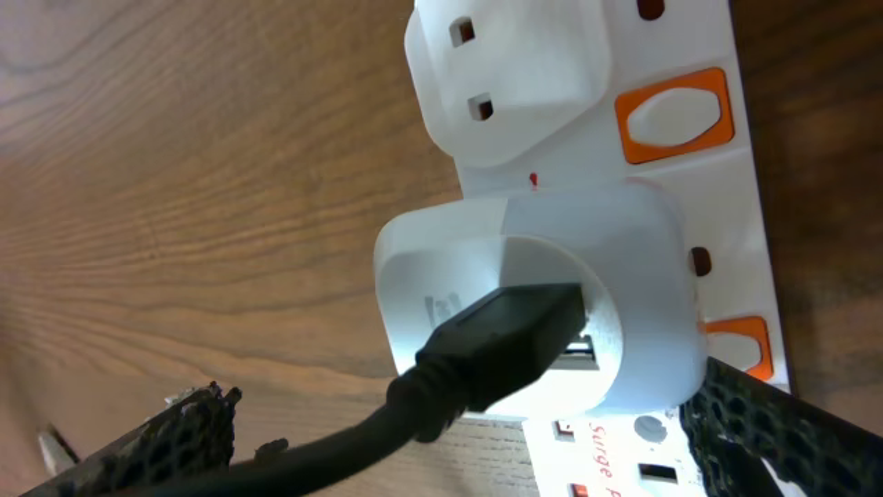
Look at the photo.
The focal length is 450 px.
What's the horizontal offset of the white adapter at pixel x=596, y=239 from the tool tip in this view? Right 2.8 cm.
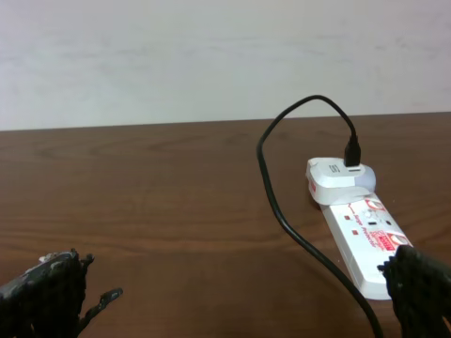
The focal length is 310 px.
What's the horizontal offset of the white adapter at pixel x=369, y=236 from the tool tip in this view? Right 13.4 cm.
